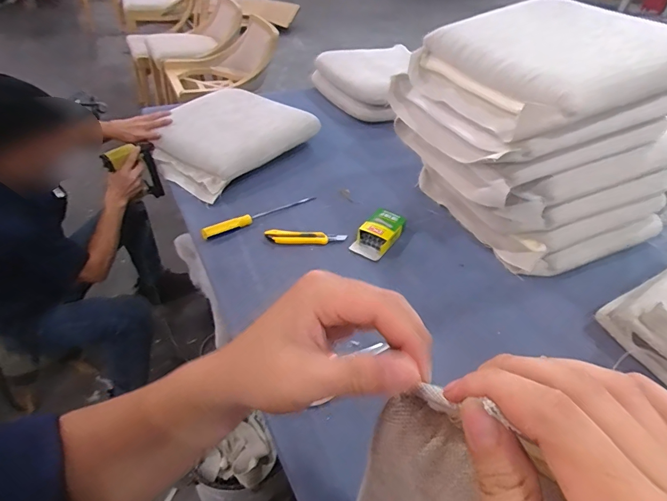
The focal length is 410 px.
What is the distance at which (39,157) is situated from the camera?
44.88 inches

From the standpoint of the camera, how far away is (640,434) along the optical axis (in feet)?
0.488

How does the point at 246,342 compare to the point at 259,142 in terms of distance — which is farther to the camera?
the point at 259,142

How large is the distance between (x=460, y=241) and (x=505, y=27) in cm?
49.6

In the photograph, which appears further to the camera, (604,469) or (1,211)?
(1,211)

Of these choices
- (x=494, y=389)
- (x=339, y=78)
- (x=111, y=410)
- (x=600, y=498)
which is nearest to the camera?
(x=600, y=498)

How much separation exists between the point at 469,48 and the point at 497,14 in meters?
0.221

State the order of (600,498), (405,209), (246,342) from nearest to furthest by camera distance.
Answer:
1. (600,498)
2. (246,342)
3. (405,209)

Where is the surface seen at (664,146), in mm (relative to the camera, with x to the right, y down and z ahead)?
(701, -220, 870)

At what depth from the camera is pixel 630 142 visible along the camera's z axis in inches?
32.56

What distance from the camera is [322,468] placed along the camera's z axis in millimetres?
582

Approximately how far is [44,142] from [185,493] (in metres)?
1.112

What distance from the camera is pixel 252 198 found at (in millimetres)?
1050

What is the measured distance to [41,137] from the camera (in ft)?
3.568

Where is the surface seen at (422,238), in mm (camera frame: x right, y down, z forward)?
(217, -29, 1001)

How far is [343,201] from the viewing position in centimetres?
109.9

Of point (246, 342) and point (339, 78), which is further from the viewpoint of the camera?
point (339, 78)

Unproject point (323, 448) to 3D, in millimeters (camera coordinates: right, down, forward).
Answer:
(-14, 288, 597)

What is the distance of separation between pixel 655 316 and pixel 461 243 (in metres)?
0.410

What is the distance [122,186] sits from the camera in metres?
1.240

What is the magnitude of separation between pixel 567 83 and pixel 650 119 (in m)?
0.225

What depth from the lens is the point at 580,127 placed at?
70.5 centimetres

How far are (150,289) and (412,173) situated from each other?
3.982 feet
